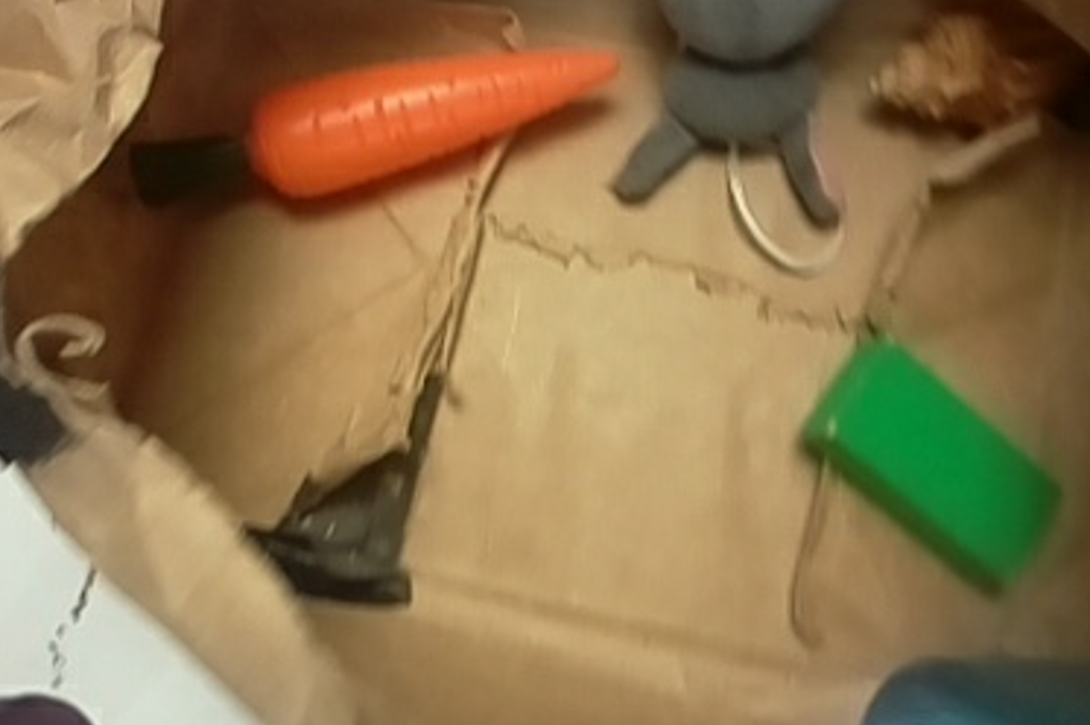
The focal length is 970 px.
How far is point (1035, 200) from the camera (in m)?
0.250
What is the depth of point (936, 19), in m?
0.248
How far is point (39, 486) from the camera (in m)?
0.146
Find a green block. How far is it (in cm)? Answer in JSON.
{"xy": [892, 431], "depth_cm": 22.8}
